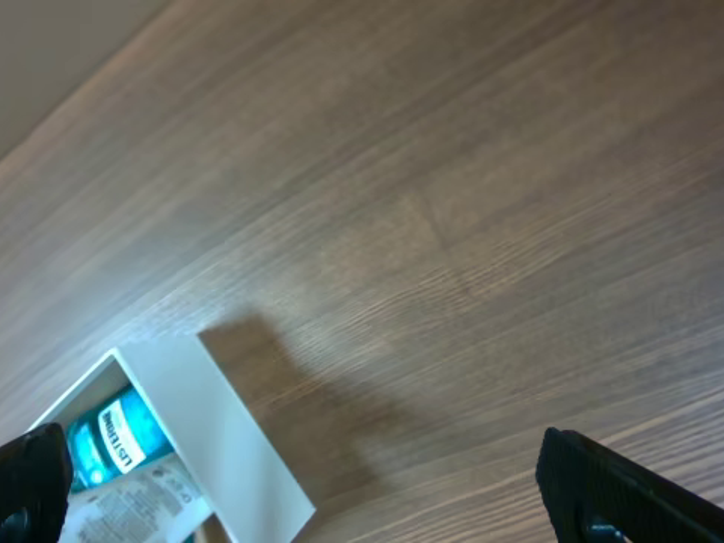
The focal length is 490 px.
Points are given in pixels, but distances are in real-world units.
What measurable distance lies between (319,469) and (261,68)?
1.150 feet

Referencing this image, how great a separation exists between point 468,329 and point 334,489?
0.171 metres

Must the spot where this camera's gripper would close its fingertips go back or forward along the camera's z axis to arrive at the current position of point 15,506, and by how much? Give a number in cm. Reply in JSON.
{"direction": "back", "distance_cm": 2.4}

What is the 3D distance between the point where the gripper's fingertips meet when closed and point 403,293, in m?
0.298

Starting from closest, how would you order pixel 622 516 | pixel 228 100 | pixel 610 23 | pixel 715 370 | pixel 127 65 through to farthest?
pixel 622 516 < pixel 715 370 < pixel 610 23 < pixel 228 100 < pixel 127 65

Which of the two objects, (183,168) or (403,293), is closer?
(403,293)

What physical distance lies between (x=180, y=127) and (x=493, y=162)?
287mm

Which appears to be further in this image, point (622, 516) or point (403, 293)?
point (403, 293)

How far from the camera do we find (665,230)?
0.343m

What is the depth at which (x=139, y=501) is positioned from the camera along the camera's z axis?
0.279 metres

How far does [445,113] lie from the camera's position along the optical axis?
38.5cm

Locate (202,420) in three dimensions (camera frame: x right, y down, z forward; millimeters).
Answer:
(-120, 112, 360)

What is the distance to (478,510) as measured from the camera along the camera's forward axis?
0.369m

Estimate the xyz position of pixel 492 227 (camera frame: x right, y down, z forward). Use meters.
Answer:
(0.096, -0.033, 0.373)

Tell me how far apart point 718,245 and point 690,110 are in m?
0.091

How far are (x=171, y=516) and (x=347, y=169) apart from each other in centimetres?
28.2

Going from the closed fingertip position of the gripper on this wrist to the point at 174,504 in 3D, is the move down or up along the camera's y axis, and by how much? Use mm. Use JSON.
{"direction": "down", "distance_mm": 113}

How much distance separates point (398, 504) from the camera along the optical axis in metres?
0.385

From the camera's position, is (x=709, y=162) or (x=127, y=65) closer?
(x=709, y=162)

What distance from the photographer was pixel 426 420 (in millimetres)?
381

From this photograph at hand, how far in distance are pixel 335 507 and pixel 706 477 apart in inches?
10.15

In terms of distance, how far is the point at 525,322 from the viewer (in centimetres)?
36.5

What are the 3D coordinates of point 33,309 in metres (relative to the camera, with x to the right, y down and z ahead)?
(-0.354, 0.042, 0.495)

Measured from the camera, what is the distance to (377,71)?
40.1 centimetres

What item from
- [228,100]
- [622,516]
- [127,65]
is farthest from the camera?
[127,65]

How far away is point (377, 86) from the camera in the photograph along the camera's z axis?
15.75 inches

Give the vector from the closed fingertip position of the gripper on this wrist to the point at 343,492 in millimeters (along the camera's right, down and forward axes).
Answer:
(-7, 145, 302)
